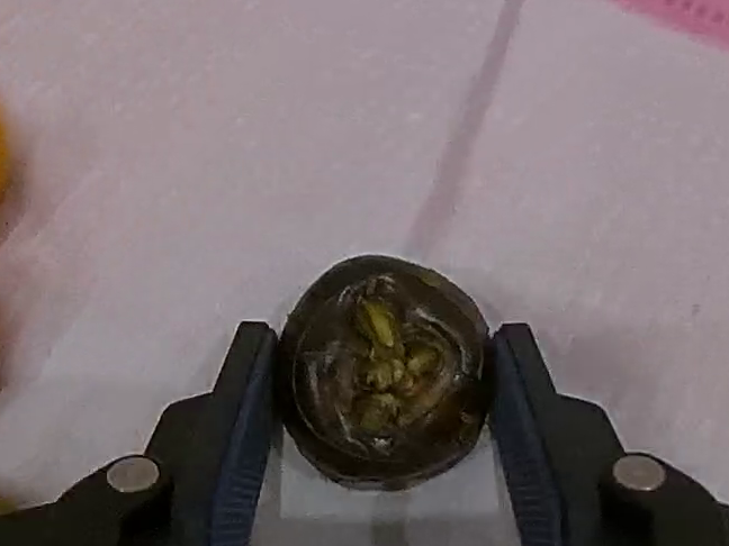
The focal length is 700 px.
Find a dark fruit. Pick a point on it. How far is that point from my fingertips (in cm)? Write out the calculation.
Where the fingertips would meet: pixel (394, 361), depth ≈ 12.9 cm
Dark fruit: pixel (383, 385), depth ≈ 11.2 cm
Forward = object depth - fingertip depth = 11.2 - 12.9 = -1.7 cm
Right of the fingertips ≈ -0.2 cm
Down from the fingertips ≈ -0.1 cm
Straight-line distance = sqrt(forward^2 + right^2 + down^2) = sqrt((-1.7)^2 + (-0.2)^2 + (-0.1)^2) = 1.7 cm
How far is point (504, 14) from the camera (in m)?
0.21
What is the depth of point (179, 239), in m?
0.16
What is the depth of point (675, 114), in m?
0.19
